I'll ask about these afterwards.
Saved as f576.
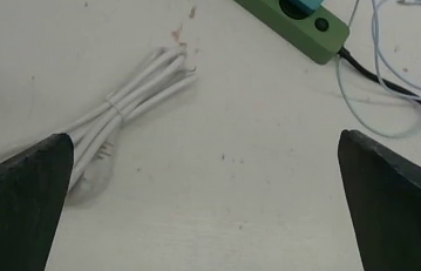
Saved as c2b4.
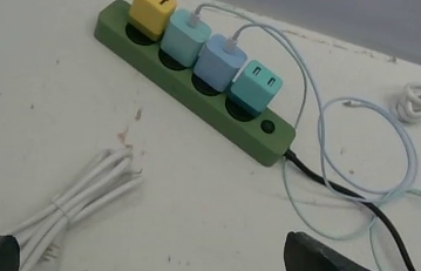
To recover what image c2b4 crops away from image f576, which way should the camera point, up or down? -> down
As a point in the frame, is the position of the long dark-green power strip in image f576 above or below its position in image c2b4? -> above
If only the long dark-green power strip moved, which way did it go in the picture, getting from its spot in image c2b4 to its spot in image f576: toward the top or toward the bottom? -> toward the top
